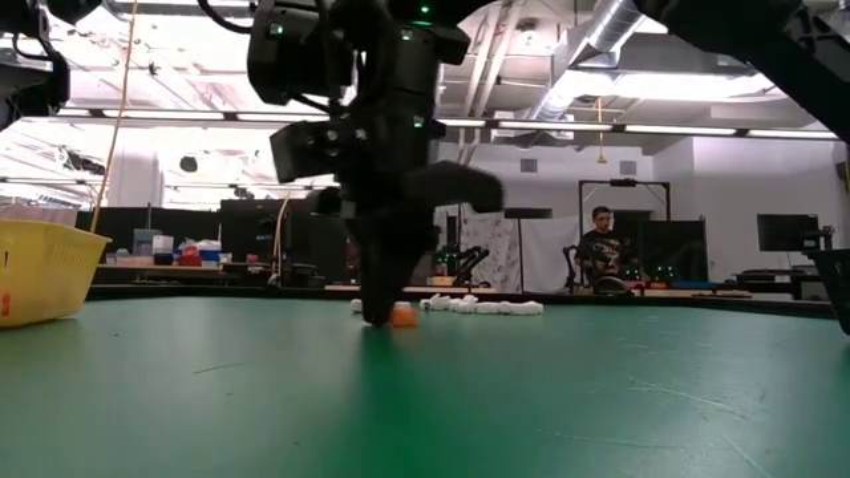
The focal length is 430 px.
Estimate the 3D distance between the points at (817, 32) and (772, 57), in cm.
3.1
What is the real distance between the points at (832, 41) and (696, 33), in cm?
9.6
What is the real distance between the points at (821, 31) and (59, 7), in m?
0.70
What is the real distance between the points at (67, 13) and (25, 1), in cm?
14.6
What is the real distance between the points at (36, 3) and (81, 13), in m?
0.16
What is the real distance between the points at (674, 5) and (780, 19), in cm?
8.0
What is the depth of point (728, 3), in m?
0.35
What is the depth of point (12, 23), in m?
0.54
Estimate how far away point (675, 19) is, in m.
0.38
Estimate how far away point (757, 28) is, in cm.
35.1
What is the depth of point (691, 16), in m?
0.37
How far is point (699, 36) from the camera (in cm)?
38.4
